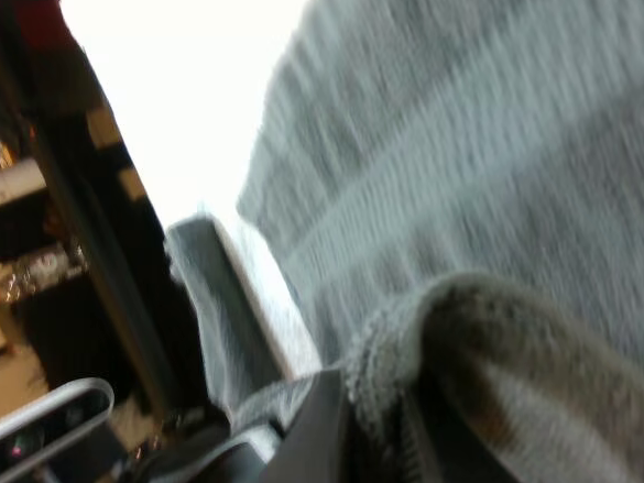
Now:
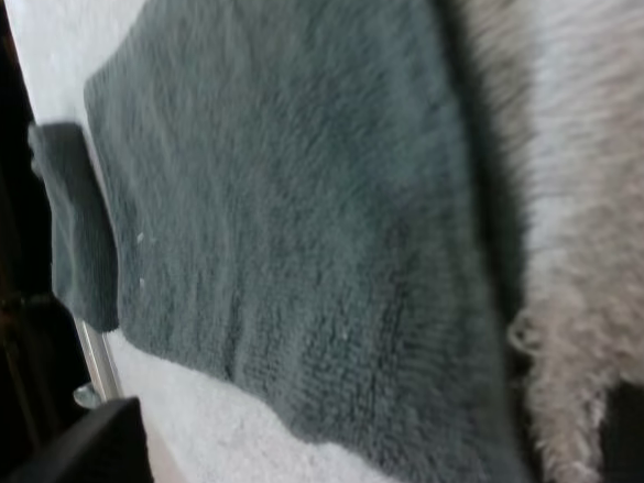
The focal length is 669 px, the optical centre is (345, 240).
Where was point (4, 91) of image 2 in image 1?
[146, 263]
